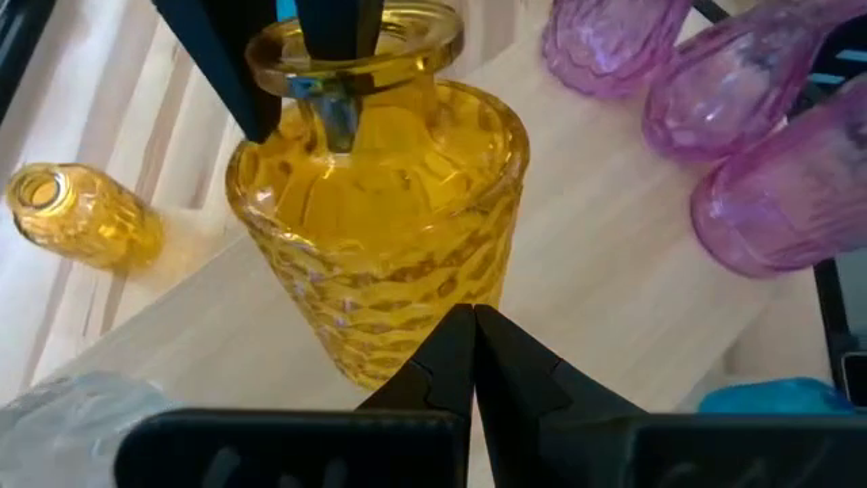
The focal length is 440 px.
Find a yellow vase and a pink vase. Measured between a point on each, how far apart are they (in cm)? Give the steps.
Yellow vase: pixel (408, 167), depth ≈ 10.1 cm
Pink vase: pixel (610, 38), depth ≈ 22.5 cm
Difference in the image plane ≈ 13.1 cm
Depth difference = 22.5 - 10.1 = 12.4 cm
Total distance = √(difference in the image plane² + depth difference²) = √(13.1² + 12.4²) = 18.0 cm
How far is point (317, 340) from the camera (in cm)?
20.0
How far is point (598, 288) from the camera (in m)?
0.218
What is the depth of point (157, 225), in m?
0.341
